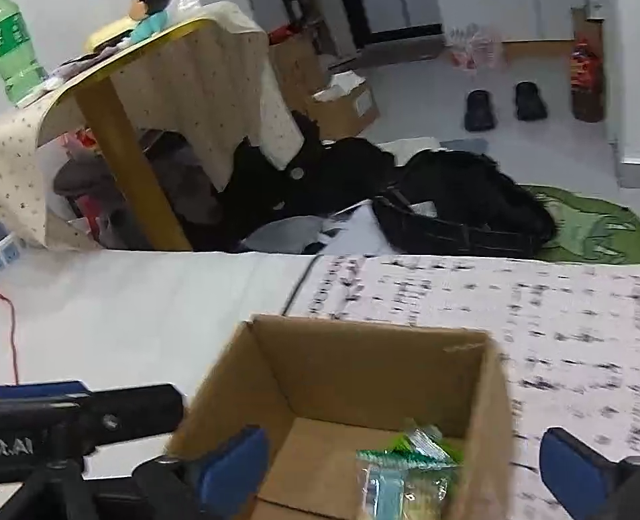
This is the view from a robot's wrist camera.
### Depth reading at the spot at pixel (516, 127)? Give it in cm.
160.7 cm.

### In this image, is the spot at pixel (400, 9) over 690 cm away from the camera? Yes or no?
No.

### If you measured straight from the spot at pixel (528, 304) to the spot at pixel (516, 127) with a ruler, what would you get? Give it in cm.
143.0 cm.

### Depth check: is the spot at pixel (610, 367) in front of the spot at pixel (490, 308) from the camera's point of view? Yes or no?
Yes.

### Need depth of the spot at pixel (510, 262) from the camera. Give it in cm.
41.6 cm.

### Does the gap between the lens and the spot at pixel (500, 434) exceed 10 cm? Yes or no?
Yes.

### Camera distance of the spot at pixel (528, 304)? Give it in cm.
36.9 cm.

